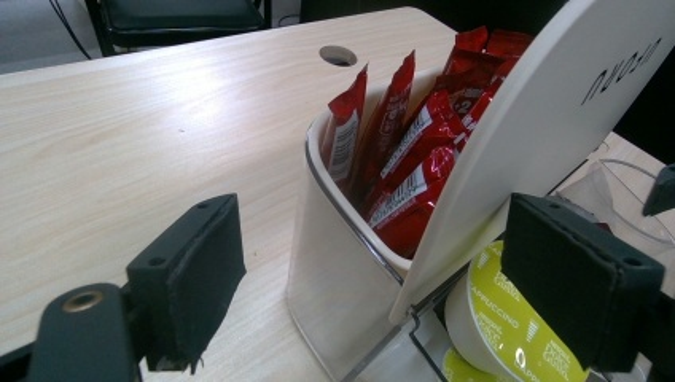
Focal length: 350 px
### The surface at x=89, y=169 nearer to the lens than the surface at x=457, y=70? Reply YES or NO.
NO.

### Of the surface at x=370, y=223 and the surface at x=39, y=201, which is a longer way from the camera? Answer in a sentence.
As for the surface at x=370, y=223 and the surface at x=39, y=201, the farther away is the surface at x=39, y=201.

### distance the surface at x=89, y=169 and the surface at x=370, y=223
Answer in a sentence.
The surface at x=370, y=223 lies at a distance from the surface at x=89, y=169 of about 9 in.

